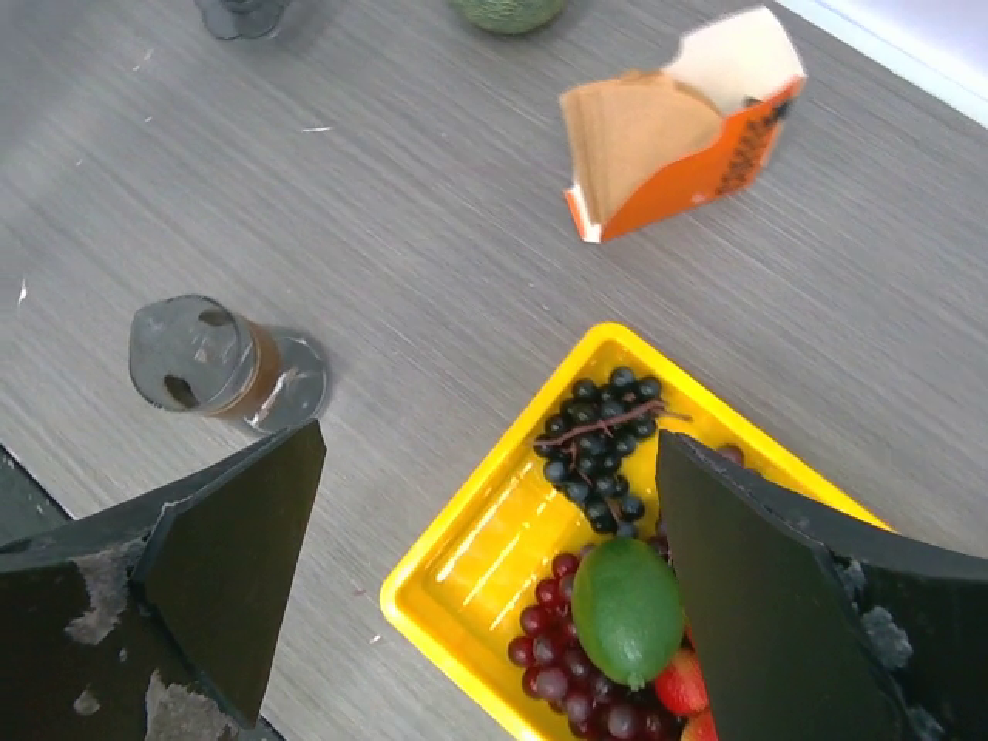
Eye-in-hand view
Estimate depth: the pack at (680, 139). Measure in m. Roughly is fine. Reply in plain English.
The z-distance from the camera to the pack at (680, 139) is 0.43 m.
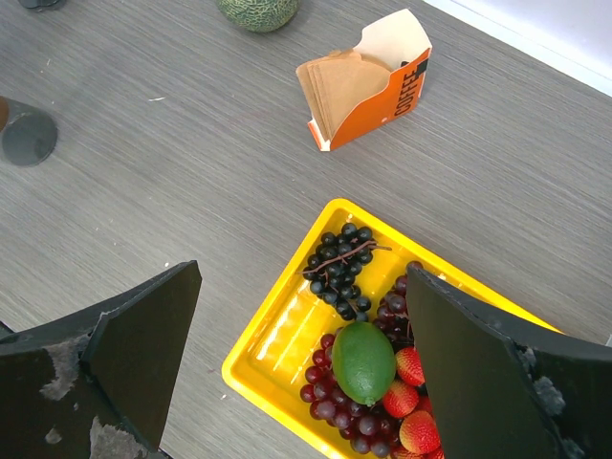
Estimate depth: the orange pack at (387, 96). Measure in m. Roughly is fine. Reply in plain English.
The z-distance from the camera to the orange pack at (387, 96) is 0.43 m.
